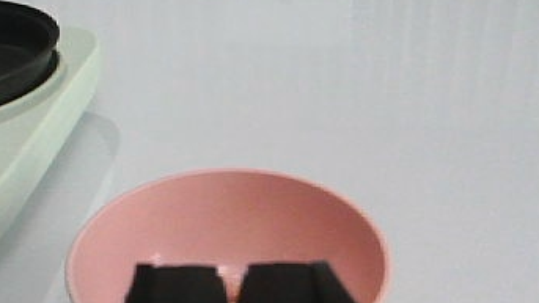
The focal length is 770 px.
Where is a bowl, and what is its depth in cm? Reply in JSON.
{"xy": [228, 220], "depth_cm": 38.3}
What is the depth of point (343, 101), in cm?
58.5
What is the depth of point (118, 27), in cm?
73.8
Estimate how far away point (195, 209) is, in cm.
38.1
